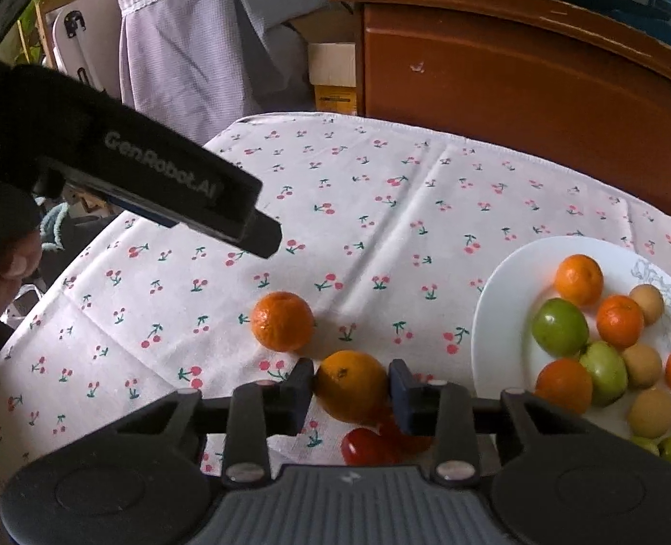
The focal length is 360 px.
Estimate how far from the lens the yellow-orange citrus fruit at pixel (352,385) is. The depth is 13.3 cm.
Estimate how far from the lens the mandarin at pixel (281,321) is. The depth is 17.1 cm.
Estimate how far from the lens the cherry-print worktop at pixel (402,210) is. The depth is 25.9 cm.
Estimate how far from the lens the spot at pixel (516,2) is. The depth is 19.7 cm.
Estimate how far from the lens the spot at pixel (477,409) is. The depth is 8.3 cm.
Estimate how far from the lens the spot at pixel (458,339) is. The depth is 18.2 cm.
